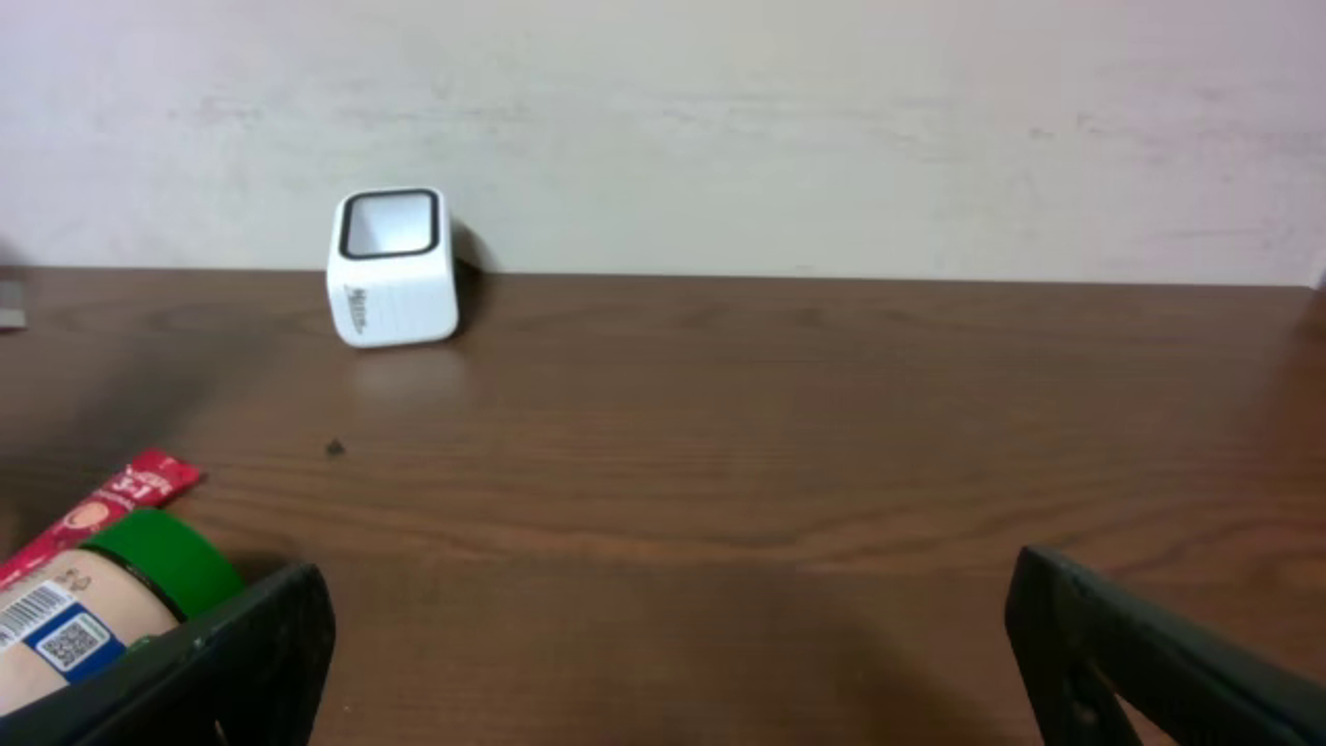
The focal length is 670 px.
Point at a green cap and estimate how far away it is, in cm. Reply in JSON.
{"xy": [162, 550], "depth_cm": 24.2}
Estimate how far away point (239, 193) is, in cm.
58.8
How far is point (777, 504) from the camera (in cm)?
35.1
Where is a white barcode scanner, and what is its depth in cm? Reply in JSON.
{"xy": [388, 262], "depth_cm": 47.1}
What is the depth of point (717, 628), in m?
0.286
